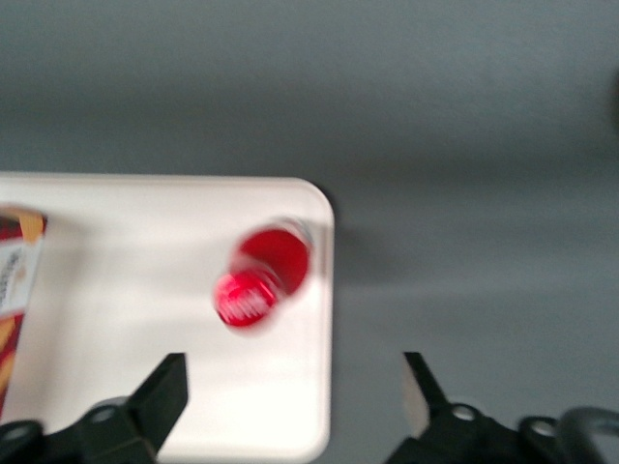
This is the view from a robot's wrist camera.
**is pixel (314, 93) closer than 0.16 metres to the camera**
no

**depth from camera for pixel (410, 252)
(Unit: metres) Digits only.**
0.345

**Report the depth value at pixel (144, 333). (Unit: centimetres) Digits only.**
33.9

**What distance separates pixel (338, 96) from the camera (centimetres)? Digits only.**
33.6

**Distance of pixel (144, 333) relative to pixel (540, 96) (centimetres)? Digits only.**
42.2

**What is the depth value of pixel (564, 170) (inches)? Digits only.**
13.5

